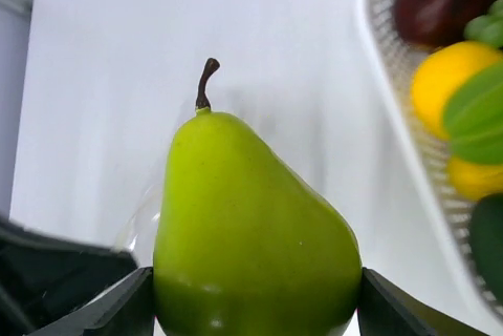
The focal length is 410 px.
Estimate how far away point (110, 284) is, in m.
0.306
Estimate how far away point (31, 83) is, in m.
0.791
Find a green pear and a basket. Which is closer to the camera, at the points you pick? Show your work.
Green pear: at (257, 263), depth ≈ 11.7 cm
Basket: at (395, 61), depth ≈ 33.4 cm
Compare the depths: 11.7 < 33.4
Closer: green pear
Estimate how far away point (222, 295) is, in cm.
11.6
